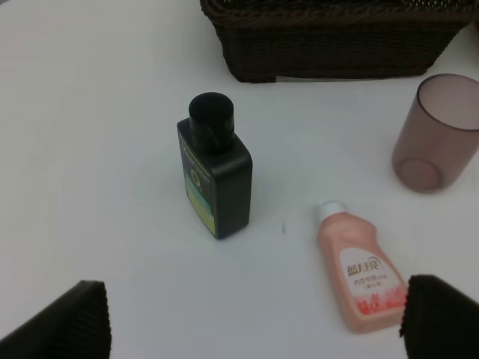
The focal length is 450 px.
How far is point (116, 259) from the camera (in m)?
0.411
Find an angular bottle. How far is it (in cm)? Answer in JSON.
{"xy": [215, 175], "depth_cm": 34.0}
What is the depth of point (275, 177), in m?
0.468
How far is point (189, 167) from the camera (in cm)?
38.4
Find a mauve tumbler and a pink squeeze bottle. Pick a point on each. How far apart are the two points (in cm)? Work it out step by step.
Mauve tumbler: at (437, 131), depth ≈ 37.9 cm
Pink squeeze bottle: at (358, 274), depth ≈ 37.0 cm
Offset in the image plane ≈ 13.4 cm
Depth offset = 37.9 − 37.0 = 0.9 cm
Distance = √(offset in the image plane² + depth offset²) = √(13.4² + 0.9²) = 13.4 cm
